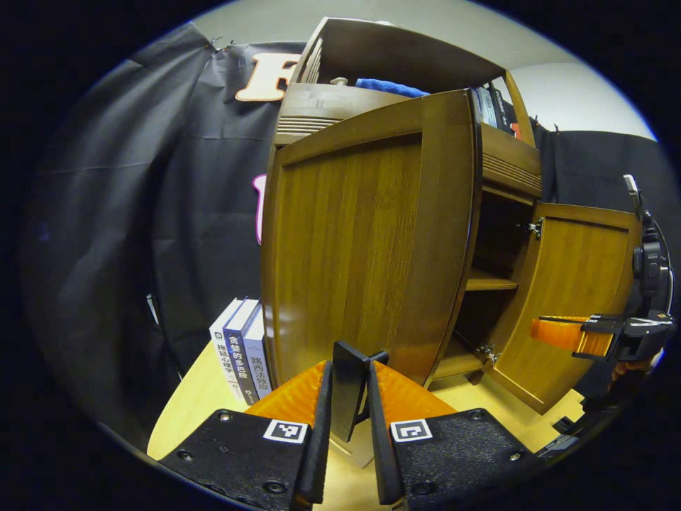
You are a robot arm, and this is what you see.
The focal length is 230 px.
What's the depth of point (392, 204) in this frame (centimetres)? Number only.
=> 13.8
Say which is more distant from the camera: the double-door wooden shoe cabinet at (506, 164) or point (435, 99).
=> double-door wooden shoe cabinet at (506, 164)
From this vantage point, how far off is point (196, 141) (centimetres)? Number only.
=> 49.8
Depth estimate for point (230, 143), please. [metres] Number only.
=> 0.561
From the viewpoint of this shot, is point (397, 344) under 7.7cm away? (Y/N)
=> N
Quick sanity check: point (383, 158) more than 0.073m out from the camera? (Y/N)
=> Y
